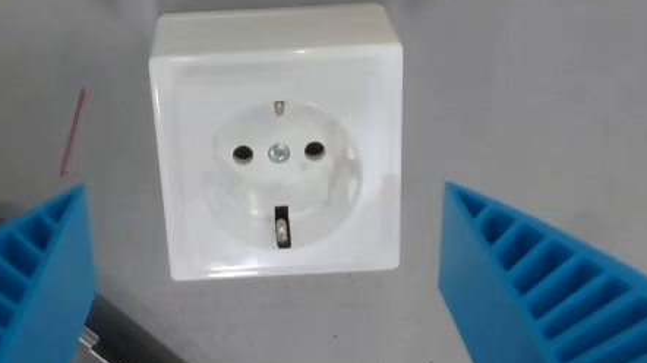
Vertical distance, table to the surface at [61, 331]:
13.6 centimeters.
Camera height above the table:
25.2 centimeters.
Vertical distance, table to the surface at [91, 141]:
0.0 centimeters.
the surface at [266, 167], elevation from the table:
3.3 centimeters.
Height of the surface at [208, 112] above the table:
4.7 centimeters.
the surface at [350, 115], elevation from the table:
4.8 centimeters.
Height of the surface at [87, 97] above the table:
0.0 centimeters.
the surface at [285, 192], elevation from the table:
3.4 centimeters.
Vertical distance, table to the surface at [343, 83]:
4.8 centimeters.
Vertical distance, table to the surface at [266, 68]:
4.7 centimeters.
